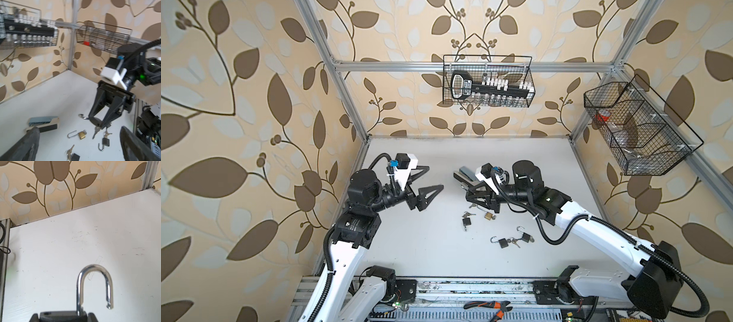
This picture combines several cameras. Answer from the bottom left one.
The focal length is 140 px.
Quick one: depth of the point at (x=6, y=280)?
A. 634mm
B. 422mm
B
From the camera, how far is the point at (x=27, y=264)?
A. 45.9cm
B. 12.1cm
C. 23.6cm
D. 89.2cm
A
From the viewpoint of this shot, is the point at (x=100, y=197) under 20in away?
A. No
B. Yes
A
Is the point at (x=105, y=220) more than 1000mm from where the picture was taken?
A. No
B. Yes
A
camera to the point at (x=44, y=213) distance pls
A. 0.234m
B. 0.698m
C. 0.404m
B
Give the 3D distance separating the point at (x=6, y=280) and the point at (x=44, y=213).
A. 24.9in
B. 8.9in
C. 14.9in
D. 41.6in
C
